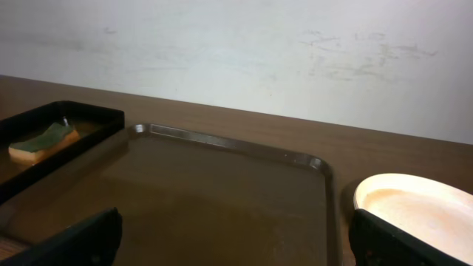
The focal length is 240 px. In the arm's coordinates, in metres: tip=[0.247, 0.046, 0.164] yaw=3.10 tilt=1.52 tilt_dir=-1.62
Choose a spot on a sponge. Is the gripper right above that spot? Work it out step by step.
Sponge: at (28, 151)
Spot straight below the gripper: below the picture
Offset right in the picture ≈ -0.329 m
Offset up in the picture ≈ 0.255 m
Picture right, in the arm's axes = (cos(yaw), sin(yaw)) = (cos(3.10), sin(3.10)) = (-0.999, 0.042)
Picture up, in the arm's axes = (-sin(yaw), cos(yaw)) = (-0.042, -0.999)
Move = offset right * picture right + offset up * picture up = -0.329 * (-0.999, 0.042) + 0.255 * (-0.042, -0.999) = (0.318, -0.269) m
New position = tip + move = (0.247, 0.046) + (0.318, -0.269) = (0.565, -0.223) m
Distance to move = sqrt(0.318^2 + (-0.269)^2) = 0.417 m
Lined up (within 0.02 m)? 0.417 >= 0.02, so no
